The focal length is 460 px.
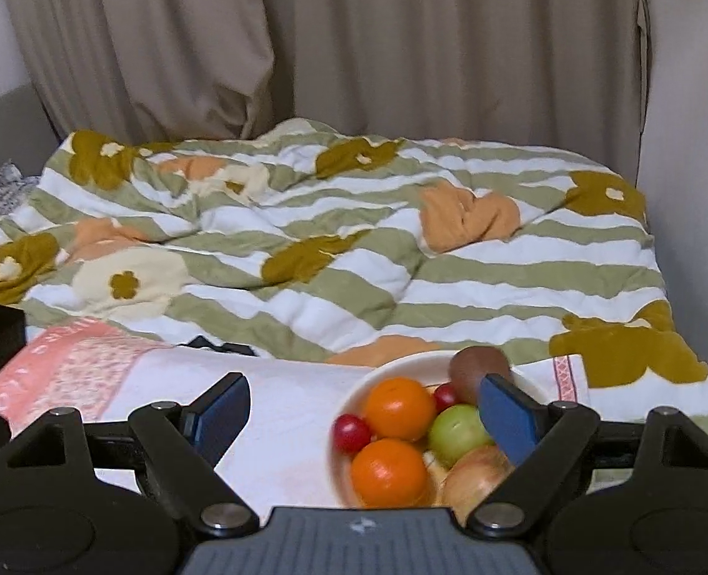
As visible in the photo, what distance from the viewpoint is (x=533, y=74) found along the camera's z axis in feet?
4.02

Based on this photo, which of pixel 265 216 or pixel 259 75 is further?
pixel 259 75

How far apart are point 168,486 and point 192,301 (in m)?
0.84

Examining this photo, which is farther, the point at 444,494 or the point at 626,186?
the point at 626,186

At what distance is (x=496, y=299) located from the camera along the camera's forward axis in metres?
0.78

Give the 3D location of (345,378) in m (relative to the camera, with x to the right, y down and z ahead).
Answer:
(-0.008, 0.092, 0.467)

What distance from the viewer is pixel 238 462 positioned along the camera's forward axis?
0.39 meters

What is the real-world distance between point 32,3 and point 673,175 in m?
2.19

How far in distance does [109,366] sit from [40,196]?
3.103 ft

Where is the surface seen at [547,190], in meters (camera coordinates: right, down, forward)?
(0.442, -0.219, 0.988)

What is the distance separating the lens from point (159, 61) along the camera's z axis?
4.280ft

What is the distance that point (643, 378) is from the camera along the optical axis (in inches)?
19.32

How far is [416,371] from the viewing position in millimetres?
420

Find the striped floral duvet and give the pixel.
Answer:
[355, 274]

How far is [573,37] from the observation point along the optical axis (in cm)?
111.5

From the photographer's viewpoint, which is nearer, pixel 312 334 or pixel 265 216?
pixel 312 334

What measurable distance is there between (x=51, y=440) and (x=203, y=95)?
1.53 meters

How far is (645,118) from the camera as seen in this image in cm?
107.6
